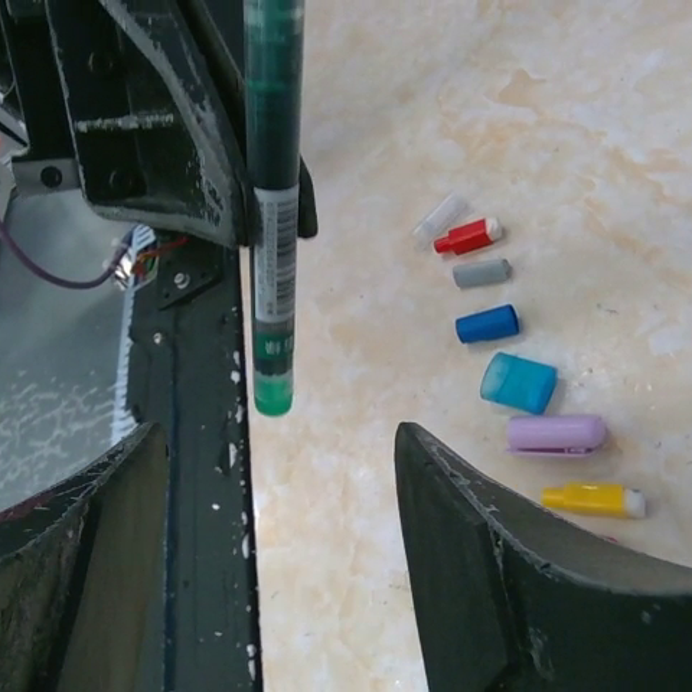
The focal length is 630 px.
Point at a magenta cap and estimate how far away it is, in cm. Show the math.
Pixel: (542, 436)
Edges: (508, 436), (606, 436)
Span in pixels = 606 - 508 = 98 px
Actual span ~ 4.2 cm
Distance from the camera = focal length * actual span / span in pixels = 630 * 4.2 / 98 = 27.0 cm
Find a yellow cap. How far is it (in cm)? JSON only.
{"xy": [584, 498], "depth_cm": 26.8}
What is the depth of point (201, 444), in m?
0.438
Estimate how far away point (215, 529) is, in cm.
39.5
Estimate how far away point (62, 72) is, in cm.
15.7
